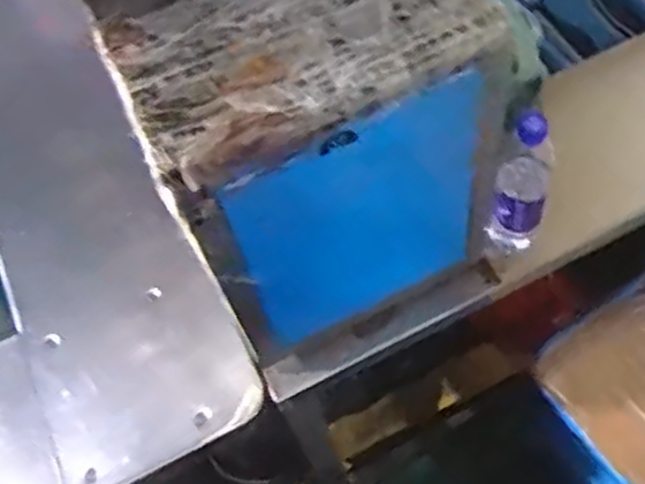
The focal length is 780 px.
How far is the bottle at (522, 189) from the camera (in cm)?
85.7
